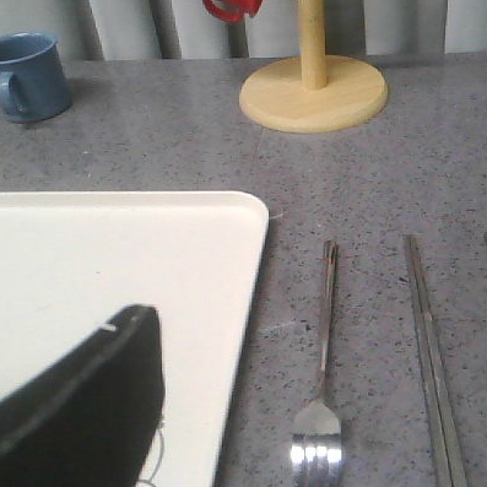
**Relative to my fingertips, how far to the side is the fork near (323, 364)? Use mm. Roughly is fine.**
Left: 5 mm.

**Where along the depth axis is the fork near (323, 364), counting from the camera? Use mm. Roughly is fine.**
340 mm.

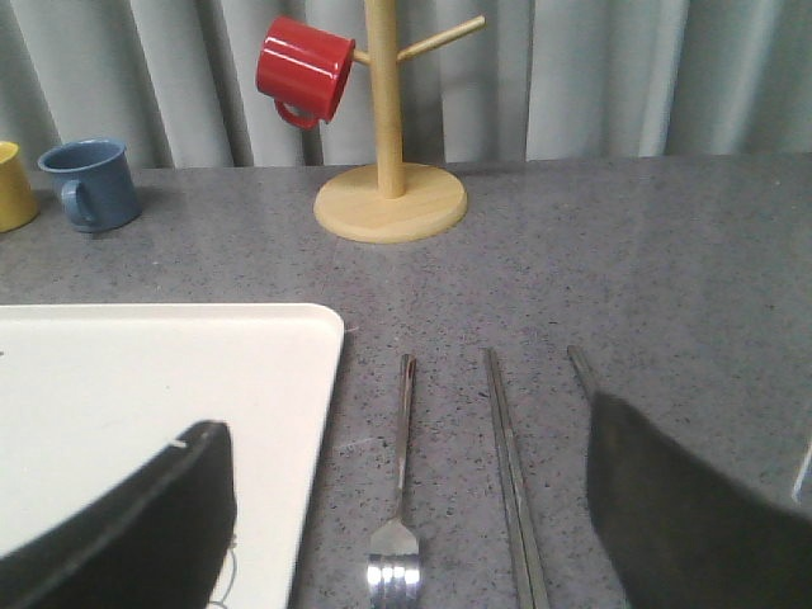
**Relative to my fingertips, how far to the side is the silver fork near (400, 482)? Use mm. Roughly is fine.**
Left: 5 mm.

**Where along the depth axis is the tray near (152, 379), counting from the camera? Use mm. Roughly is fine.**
418 mm.

